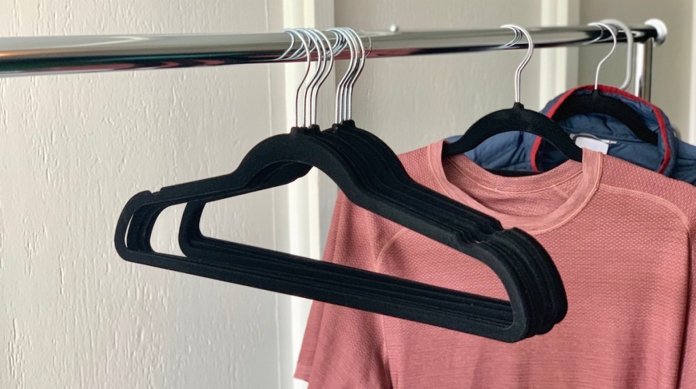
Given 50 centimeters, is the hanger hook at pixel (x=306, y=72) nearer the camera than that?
no
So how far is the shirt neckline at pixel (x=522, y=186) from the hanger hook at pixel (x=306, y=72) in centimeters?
about 37.6 centimeters
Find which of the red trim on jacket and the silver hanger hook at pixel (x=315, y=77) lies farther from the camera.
the red trim on jacket
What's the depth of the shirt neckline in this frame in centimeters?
about 125.4 centimeters
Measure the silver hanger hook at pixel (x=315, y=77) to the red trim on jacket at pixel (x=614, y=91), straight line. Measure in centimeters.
about 60.2 centimeters
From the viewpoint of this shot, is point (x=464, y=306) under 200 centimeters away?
yes
